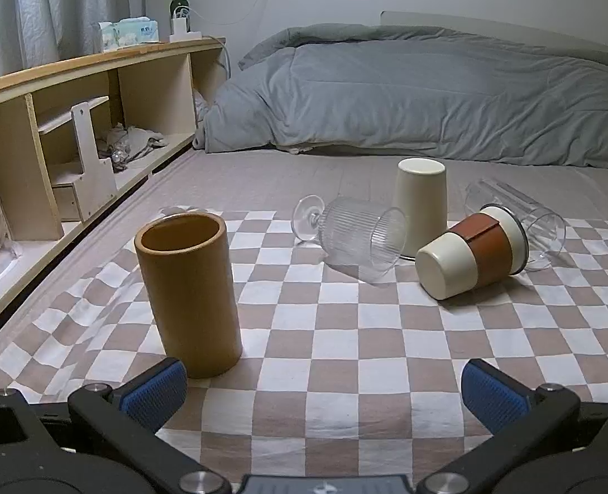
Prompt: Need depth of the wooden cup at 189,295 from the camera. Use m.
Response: 0.283

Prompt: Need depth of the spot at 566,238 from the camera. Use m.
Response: 0.486

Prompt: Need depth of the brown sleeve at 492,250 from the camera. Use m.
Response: 0.372

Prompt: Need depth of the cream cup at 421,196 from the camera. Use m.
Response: 0.439

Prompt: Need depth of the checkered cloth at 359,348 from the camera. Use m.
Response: 0.343

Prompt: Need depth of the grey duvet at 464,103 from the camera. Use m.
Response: 1.024

